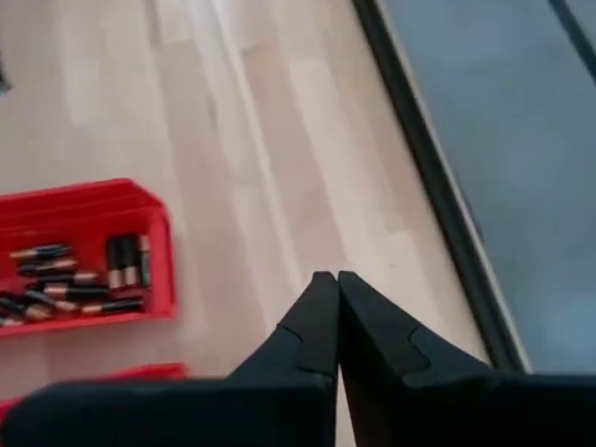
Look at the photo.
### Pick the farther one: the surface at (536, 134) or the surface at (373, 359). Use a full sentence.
Ranking the surface at (536, 134) and the surface at (373, 359) by depth, the farther comes out as the surface at (536, 134).

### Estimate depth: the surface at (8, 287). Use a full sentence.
The estimated depth of the surface at (8, 287) from the camera is 36.9 cm.

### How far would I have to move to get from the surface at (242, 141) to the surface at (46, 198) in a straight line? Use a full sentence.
Going straight from the surface at (242, 141) to the surface at (46, 198) covers 19.4 cm.

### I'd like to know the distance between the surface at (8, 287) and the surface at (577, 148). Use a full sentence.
The direct distance between the surface at (8, 287) and the surface at (577, 148) works out to 173.1 cm.

